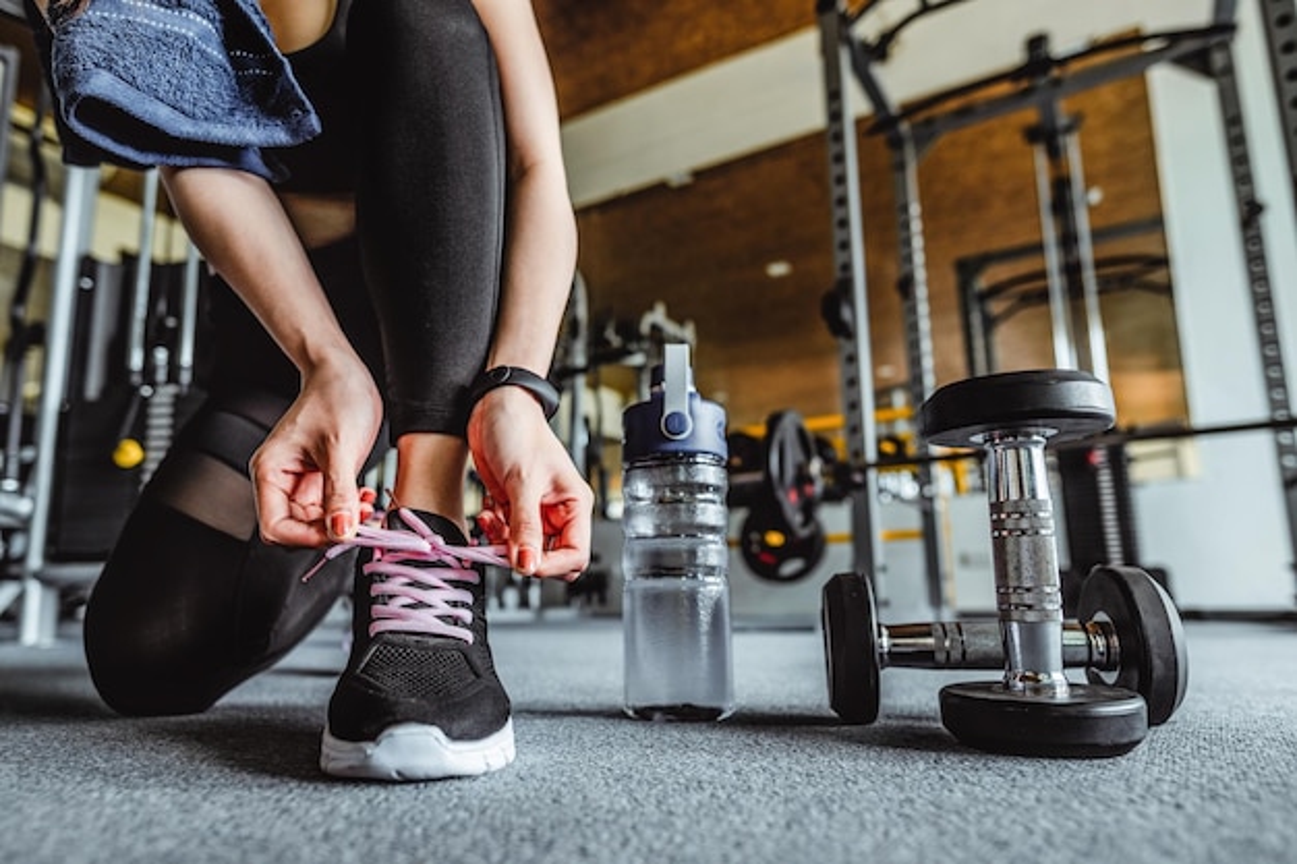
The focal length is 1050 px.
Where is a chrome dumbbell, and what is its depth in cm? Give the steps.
Position in the image: (1088, 643)
Opposite edges: (827, 647), (1184, 639)
Size in the image = √((1184 - 827)² + (647 - 639)²) = 357 px
True size ≈ 23.4 cm
Distance = focal length × true size / size in the image = 1050 × 23.4 / 357 = 68.8 cm
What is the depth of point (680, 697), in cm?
75.8
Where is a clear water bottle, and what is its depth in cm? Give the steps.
Position in the image: (676, 552)
Opposite edges: (672, 349), (676, 717)
Size in the image = √((676 - 672)² + (717 - 349)²) = 368 px
True size ≈ 27.4 cm
Distance = focal length × true size / size in the image = 1050 × 27.4 / 368 = 78.2 cm
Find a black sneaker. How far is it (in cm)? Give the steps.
Position in the image: (419, 661)
Opposite edges: (413, 780), (425, 514)
Size in the image = √((425 - 413)² + (780 - 514)²) = 266 px
True size ≈ 14.4 cm
Distance = focal length × true size / size in the image = 1050 × 14.4 / 266 = 56.8 cm
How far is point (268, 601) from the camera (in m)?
0.802
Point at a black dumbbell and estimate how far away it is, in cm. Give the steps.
Position in the image: (1030, 568)
Opposite edges: (1010, 373), (1051, 755)
Size in the image = √((1051 - 1010)² + (755 - 373)²) = 384 px
True size ≈ 22.7 cm
Distance = focal length × true size / size in the image = 1050 × 22.7 / 384 = 62.1 cm
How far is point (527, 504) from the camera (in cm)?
58.5
